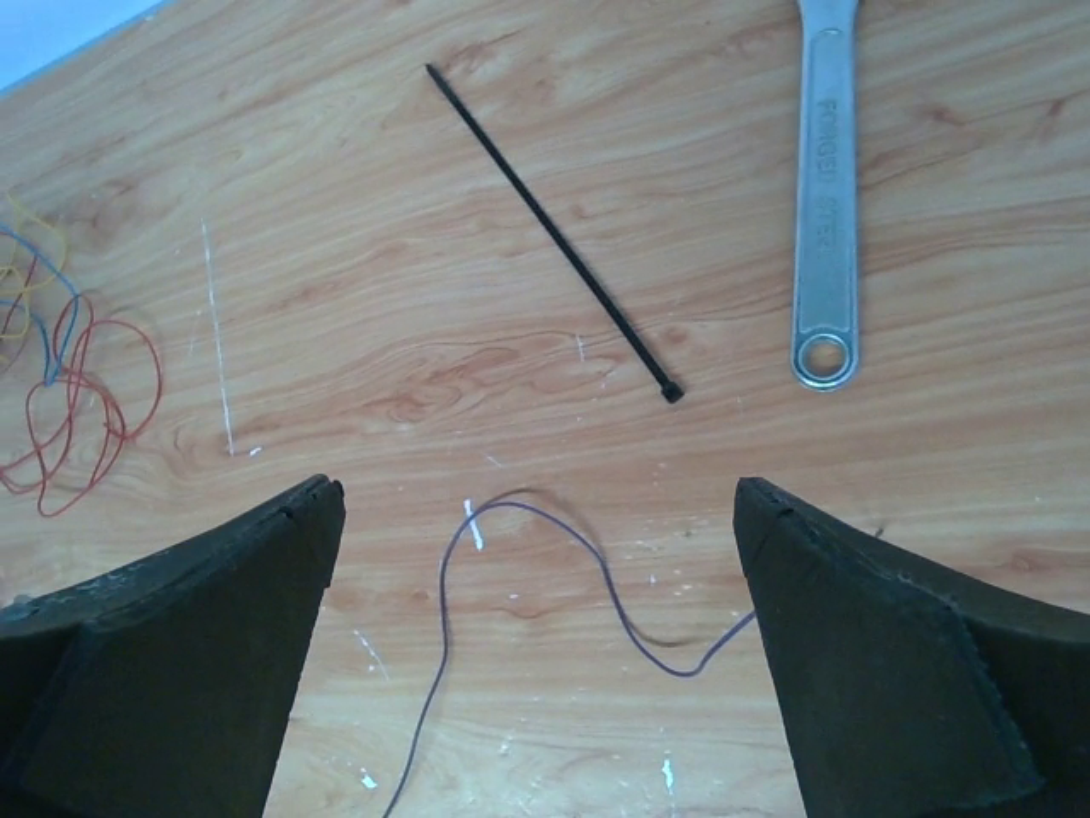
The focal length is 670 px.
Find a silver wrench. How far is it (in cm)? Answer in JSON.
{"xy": [826, 237], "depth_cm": 27.9}
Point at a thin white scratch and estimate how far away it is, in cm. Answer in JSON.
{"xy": [201, 220], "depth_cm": 44.8}
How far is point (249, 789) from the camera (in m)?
0.11
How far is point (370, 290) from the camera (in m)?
0.38
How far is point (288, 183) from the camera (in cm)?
42.0
